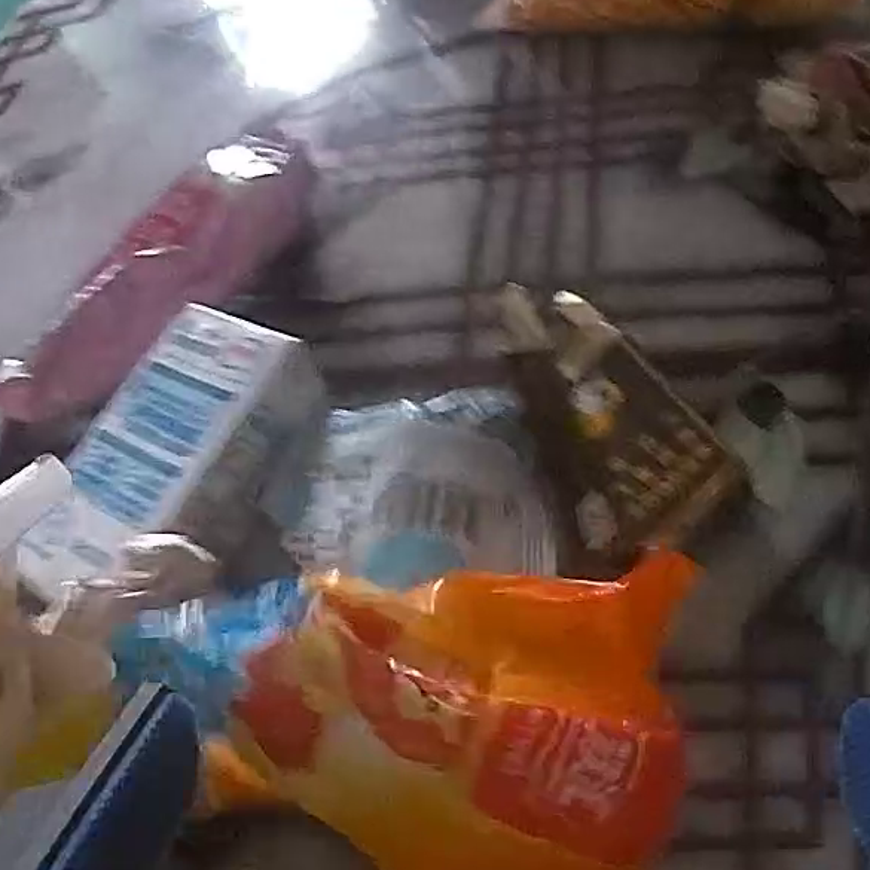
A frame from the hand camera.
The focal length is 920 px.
**Moving the pink wrapper away from the photo's centre by pulling: which side is the puller on, left or right?**
left

**Because of the pink wrapper, which side of the frame is the safe lane, left or right?**
right

